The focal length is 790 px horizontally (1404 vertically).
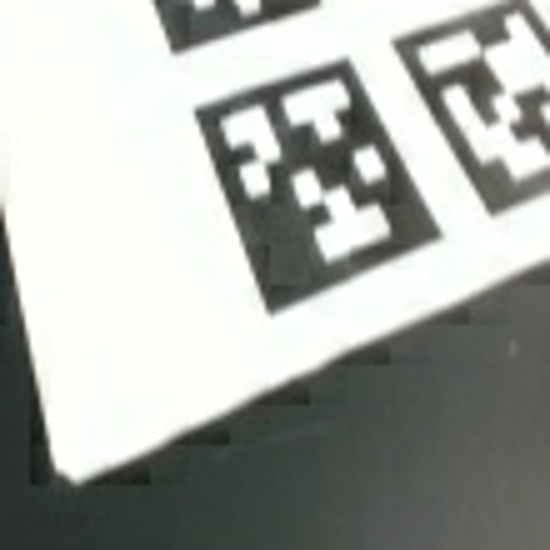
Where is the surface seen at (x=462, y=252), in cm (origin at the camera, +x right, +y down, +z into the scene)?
(4.5, -0.3, 19.8)

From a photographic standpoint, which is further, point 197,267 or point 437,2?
point 437,2

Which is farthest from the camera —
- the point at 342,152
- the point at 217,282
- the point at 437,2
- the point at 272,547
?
the point at 437,2

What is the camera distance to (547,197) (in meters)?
0.21

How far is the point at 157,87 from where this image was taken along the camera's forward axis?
0.699 ft

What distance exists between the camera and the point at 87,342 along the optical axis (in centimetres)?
17.0

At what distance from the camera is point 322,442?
0.547ft

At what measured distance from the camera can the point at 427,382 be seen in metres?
0.18

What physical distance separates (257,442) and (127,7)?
9.7 centimetres

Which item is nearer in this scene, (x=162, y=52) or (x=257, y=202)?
(x=257, y=202)

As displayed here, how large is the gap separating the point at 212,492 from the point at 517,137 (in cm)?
11.0

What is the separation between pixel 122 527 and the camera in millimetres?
151

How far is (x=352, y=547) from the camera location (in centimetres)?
15.6

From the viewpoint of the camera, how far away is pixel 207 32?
0.743 feet

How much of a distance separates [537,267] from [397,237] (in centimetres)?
3.4

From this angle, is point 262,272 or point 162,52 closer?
point 262,272

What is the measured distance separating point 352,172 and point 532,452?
0.06m

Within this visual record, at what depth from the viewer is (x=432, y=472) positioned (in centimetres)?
16.7

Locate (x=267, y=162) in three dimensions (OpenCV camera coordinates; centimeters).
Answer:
(-0.2, -1.6, 20.5)

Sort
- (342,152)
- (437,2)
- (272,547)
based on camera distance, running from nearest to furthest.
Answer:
(272,547) → (342,152) → (437,2)

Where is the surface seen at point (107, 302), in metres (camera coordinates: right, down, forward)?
(-0.038, 0.003, 0.177)

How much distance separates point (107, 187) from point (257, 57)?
0.05m
